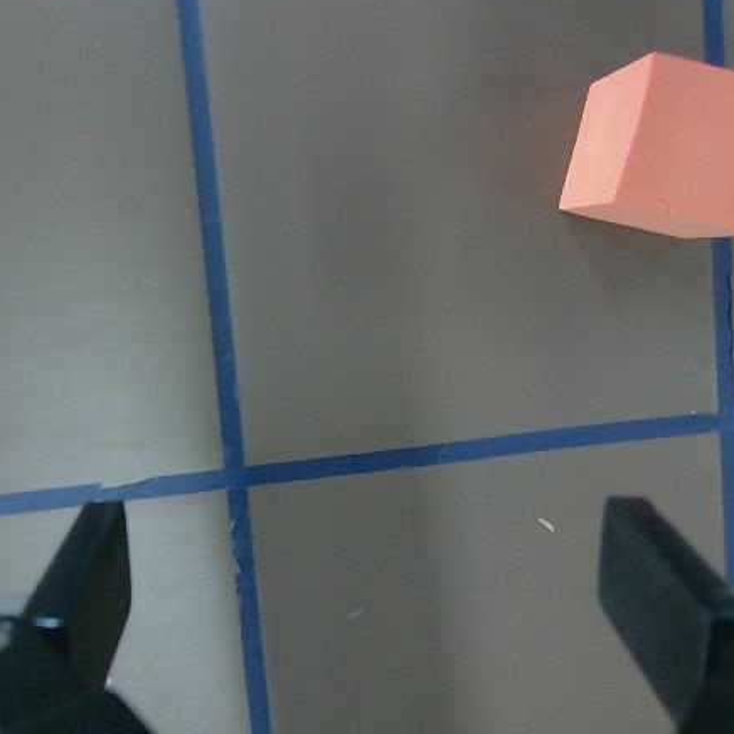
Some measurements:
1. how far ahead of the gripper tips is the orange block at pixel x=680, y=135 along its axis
17.7 centimeters forward.
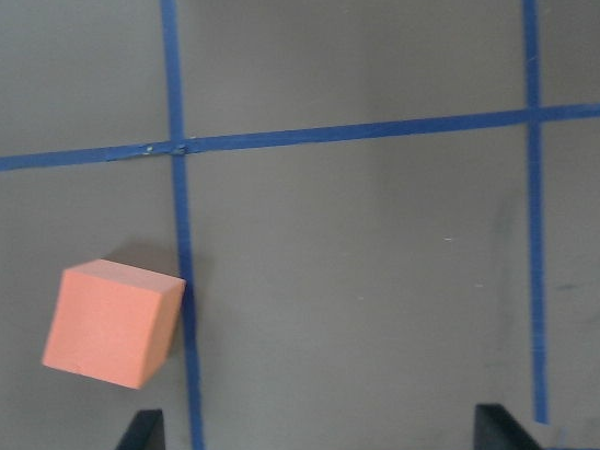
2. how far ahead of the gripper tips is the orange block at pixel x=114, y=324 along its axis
13.8 centimeters forward.
